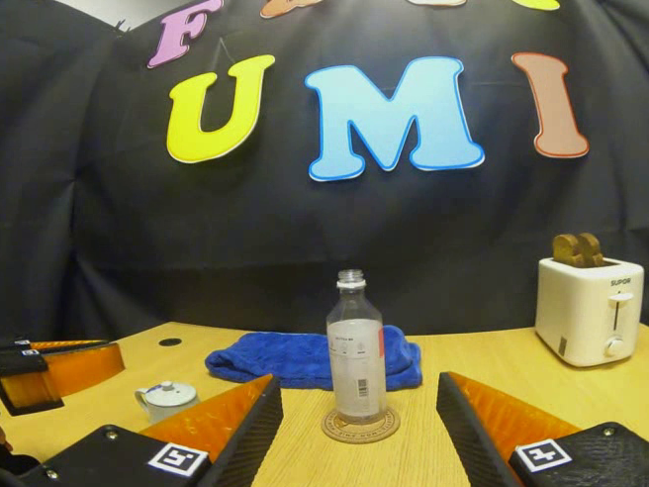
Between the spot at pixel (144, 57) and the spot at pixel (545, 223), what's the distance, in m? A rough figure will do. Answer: 1.42
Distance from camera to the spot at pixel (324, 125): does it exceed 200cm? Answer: no
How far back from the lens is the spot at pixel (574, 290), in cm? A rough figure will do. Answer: 33
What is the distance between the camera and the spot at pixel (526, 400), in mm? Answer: 287
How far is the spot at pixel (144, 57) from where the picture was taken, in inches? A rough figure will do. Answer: 34
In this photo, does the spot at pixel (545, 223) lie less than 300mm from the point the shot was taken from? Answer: no
